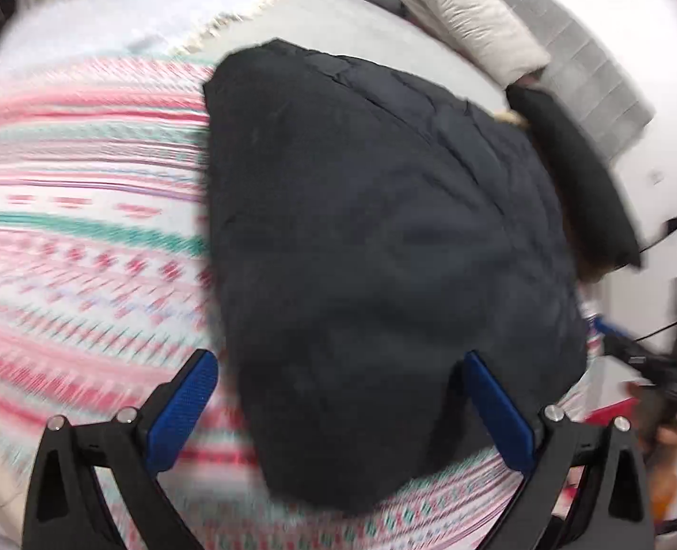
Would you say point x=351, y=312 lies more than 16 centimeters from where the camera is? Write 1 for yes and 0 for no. 0
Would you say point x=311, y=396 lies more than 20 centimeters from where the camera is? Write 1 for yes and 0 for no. 0
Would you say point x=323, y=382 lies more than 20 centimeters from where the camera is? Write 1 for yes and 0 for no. 0
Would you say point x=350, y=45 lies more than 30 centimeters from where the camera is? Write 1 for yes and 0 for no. 1
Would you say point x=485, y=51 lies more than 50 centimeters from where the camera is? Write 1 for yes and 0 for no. 1
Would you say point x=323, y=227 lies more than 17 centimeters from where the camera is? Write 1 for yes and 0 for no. 0
